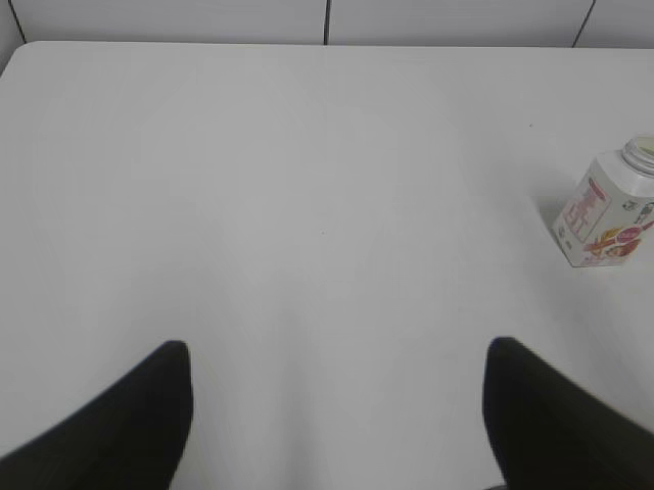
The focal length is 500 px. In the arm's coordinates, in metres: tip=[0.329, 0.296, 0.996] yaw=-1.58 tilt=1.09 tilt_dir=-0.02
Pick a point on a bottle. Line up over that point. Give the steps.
Bottle: pixel (600, 227)
Where the gripper would land: below the image
Gap right in the image: about 0.200 m
Gap up in the image: about 0.195 m
Image right, in the arm's axes = (cos(yaw), sin(yaw)) = (cos(-1.58), sin(-1.58)) = (-0.009, -1.000)
Image up, in the arm's axes = (-sin(yaw), cos(yaw)) = (1.000, -0.009)
Move = gap right * image right + gap up * image up = 0.200 * (-0.009, -1.000) + 0.195 * (1.000, -0.009) = (0.193, -0.202) m
Target = tip + move = (0.329, 0.296) + (0.193, -0.202) = (0.522, 0.094) m
Length of the move = sqrt(0.193^2 + (-0.202)^2) = 0.279 m
Lined up already (within 0.02 m)? 0.279 >= 0.02, so no
